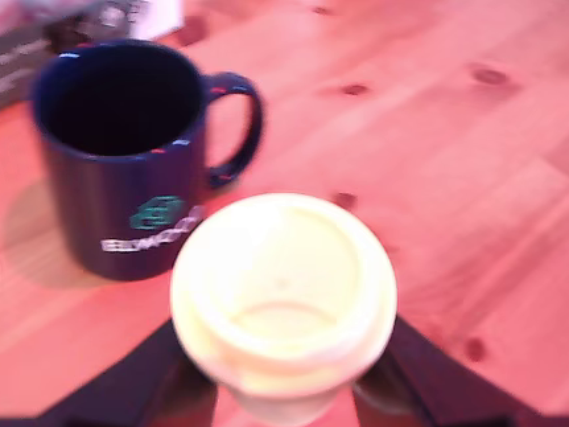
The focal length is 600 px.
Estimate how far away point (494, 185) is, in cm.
38.2
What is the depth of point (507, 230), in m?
0.358
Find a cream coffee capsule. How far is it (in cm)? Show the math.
Pixel: (284, 283)
Opposite edges: (206, 221), (360, 375)
Apparent span = sqrt((360 - 206)^2 + (375 - 221)^2) = 218 px
Physical span: about 3.4 cm
Distance = focal length * physical span / apparent span = 600 * 3.4 / 218 = 9.4 cm
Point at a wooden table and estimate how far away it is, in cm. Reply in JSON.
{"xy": [518, 151], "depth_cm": 40.6}
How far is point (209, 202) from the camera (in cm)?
35.6
